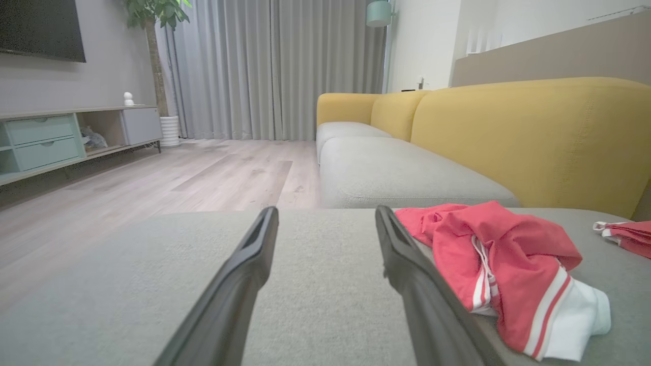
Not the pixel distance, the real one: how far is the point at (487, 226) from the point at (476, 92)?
106.0 cm
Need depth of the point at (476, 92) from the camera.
106.7 cm
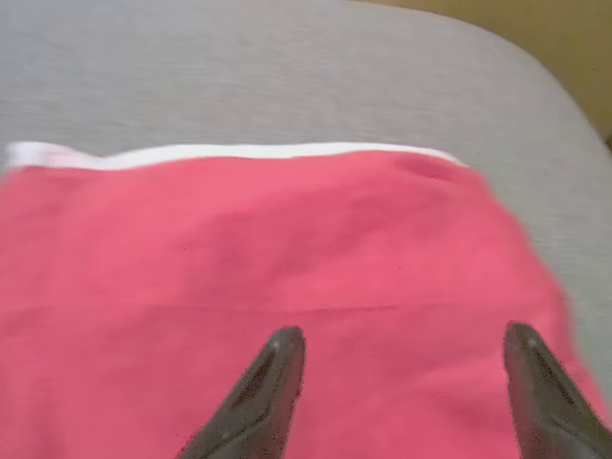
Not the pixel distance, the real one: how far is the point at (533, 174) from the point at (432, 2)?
22.0 cm
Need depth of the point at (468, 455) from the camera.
13.5 cm
